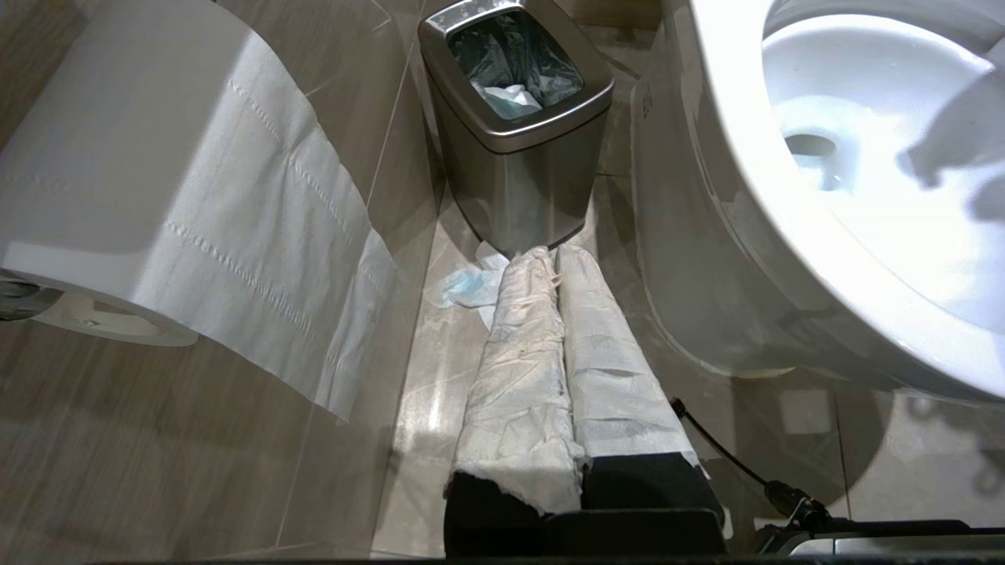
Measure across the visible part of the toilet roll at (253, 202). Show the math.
True size ≈ 17.0 cm
Edges: (19, 127), (384, 244)
Apparent size = √((384 − 19)² + (244 − 127)²) = 383 px
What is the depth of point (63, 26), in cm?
19.3
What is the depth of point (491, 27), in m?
0.656
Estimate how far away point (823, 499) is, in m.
0.669
